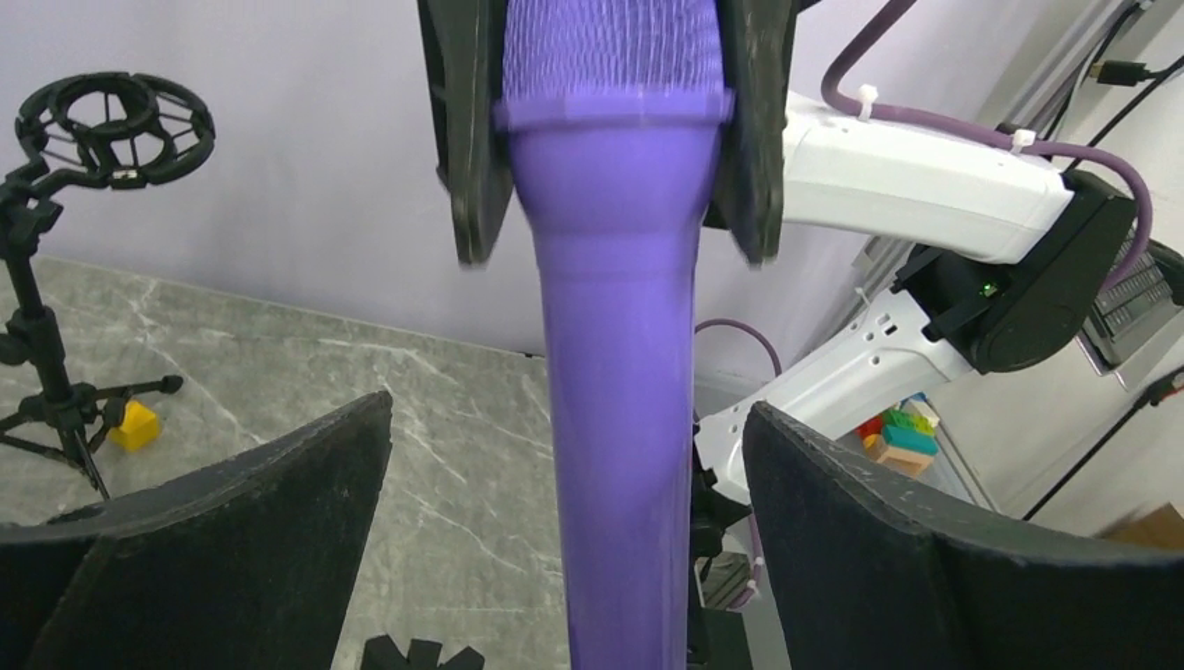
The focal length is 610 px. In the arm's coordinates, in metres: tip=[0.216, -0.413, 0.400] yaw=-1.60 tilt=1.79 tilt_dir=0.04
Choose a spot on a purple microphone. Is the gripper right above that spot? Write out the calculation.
Purple microphone: pixel (615, 108)
Spot straight below the gripper: (565, 409)
Offset right in the image ≈ -0.013 m (measured in the arm's xy plane; from this camera angle, the point appears right of the landing spot)
Offset up in the image ≈ -0.004 m
Image right, in the arm's axes = (cos(yaw), sin(yaw)) = (cos(-1.60), sin(-1.60)) = (-0.029, -1.000)
Image up, in the arm's axes = (-sin(yaw), cos(yaw)) = (1.000, -0.029)
Move = offset right × image right + offset up × image up = -0.013 × (-0.029, -1.000) + (-0.004) × (1.000, -0.029) = (-0.004, 0.013) m
New position = tip + move = (0.216, -0.413) + (-0.004, 0.013) = (0.212, -0.400) m
Length of the move = √((-0.004)² + 0.013²) = 0.014 m
Lined up (within 0.02 m)? 0.014 < 0.02, so yes
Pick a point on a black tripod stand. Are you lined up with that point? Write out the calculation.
Black tripod stand: pixel (105, 166)
Spot straight below the gripper: (565, 409)
Offset right in the image ≈ -0.259 m
Offset up in the image ≈ 0.227 m
Image right, in the arm's axes = (cos(yaw), sin(yaw)) = (cos(-1.60), sin(-1.60)) = (-0.029, -1.000)
Image up, in the arm's axes = (-sin(yaw), cos(yaw)) = (1.000, -0.029)
Move = offset right × image right + offset up × image up = -0.259 × (-0.029, -1.000) + 0.227 × (1.000, -0.029) = (0.235, 0.252) m
New position = tip + move = (0.216, -0.413) + (0.235, 0.252) = (0.451, -0.161) m
Length of the move = √(0.235² + 0.252²) = 0.345 m
Lined up (within 0.02 m)? 0.345 ≥ 0.02, so no
